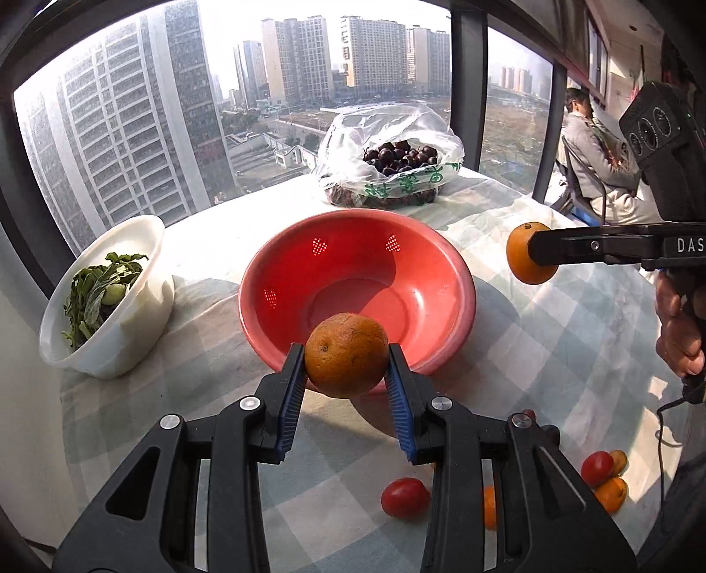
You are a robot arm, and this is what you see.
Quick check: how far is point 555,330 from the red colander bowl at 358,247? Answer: approximately 0.240 m
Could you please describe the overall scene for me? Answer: A table with a pale checked cloth stands by large windows that look out on tall buildings. On it are a red bowl with small holes, a white bowl of leafy greens, a clear plastic bag of dark round fruit and some small red and orange produce. Two black grippers each hold a round orange fruit, and a person is seated in the background.
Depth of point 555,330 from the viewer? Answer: approximately 0.224 m
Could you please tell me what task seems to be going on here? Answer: Round orange fruits are being picked up with grippers, possibly to be placed in a bowl.
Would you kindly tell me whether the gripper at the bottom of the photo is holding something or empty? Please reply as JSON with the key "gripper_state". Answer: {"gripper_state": "holding something"}
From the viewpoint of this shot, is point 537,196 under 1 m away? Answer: no
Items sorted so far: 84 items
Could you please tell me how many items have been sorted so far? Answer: 84 items
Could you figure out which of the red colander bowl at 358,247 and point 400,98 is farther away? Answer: point 400,98
